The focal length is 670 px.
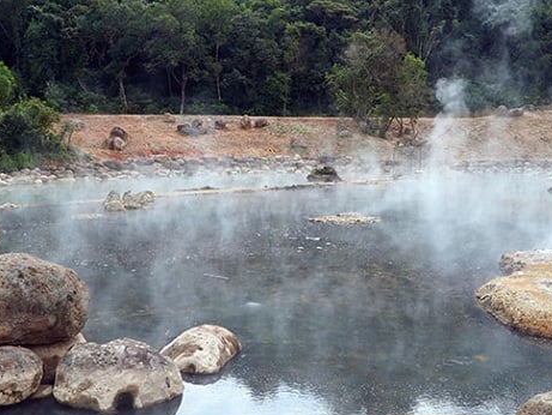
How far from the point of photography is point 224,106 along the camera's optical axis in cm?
4207

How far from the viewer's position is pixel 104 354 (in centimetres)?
634

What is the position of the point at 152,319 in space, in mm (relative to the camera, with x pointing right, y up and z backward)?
(-1661, -1509, -8883)

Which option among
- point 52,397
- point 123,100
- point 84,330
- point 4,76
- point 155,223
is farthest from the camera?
point 123,100

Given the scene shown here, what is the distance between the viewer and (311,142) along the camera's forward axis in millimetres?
36535

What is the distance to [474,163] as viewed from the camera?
33.3 meters

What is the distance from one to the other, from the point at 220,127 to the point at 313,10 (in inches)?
601

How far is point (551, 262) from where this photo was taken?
462 inches

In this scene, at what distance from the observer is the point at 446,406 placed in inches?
253

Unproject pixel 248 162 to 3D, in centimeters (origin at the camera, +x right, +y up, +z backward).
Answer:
(-135, 218, -3253)

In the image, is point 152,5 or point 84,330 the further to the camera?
point 152,5

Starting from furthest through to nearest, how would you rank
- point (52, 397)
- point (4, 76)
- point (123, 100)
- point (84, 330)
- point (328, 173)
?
point (123, 100) > point (4, 76) > point (328, 173) > point (84, 330) > point (52, 397)

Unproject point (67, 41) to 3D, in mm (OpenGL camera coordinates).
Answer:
(-12950, 10326, -40939)

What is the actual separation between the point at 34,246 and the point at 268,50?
103 feet

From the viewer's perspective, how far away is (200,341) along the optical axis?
7.40 m

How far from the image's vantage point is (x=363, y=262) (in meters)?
12.6

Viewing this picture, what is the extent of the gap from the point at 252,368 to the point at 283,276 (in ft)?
13.8

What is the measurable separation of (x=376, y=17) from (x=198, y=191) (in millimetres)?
29195

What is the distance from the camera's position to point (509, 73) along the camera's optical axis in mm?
46168

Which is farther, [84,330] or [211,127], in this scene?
[211,127]

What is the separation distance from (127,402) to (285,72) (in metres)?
39.2

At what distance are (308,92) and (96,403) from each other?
40.9 metres

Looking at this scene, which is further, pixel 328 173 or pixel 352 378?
pixel 328 173
